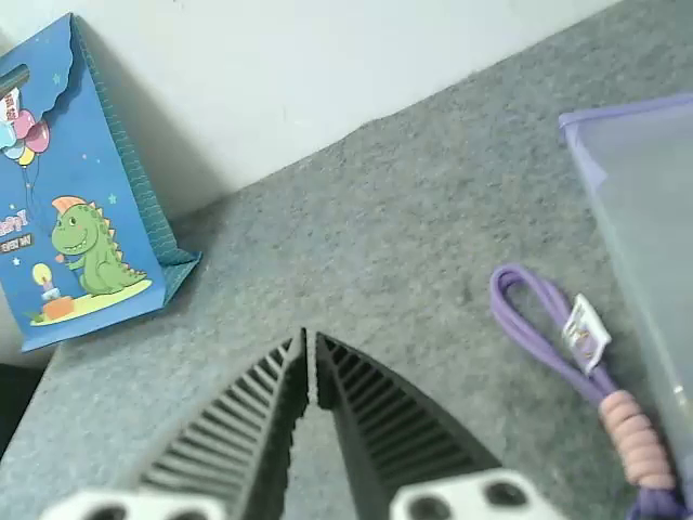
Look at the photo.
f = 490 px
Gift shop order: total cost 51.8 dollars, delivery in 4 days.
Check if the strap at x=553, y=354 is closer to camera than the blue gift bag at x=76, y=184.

yep

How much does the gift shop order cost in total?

The gift shop order costs 51.8 dollars in total.

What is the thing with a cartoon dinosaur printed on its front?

A blue gift bag

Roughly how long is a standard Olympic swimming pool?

An Olympic swimming pool is 50 metres long.

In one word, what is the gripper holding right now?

Nothing

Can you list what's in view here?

I can see a blue gift bag, a looped purple cord with a white tag, a translucent item with purple edging, and the dark gripper fingers over a grey surface.

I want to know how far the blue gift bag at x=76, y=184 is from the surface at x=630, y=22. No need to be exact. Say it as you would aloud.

fifty centimetres

